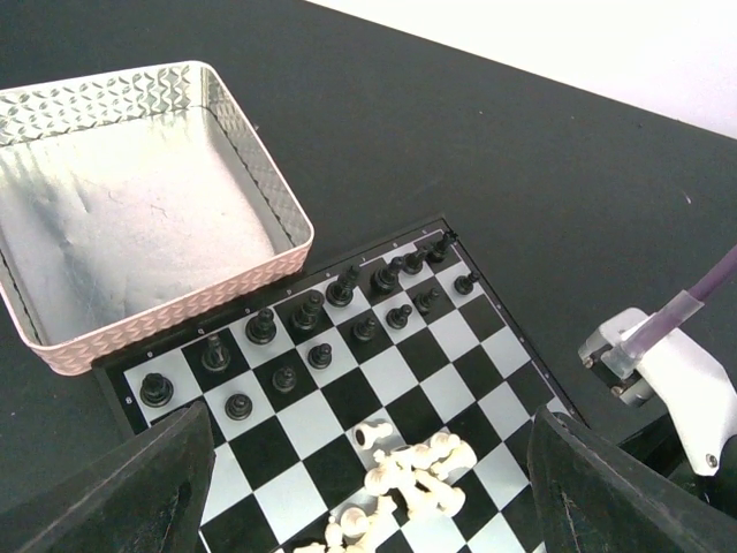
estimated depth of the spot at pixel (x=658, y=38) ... 0.557 metres
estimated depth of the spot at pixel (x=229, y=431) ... 0.262 metres
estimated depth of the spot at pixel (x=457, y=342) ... 0.337 metres
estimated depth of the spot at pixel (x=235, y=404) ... 0.263 metres
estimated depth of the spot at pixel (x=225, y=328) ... 0.287 metres
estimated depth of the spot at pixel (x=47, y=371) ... 0.259 metres
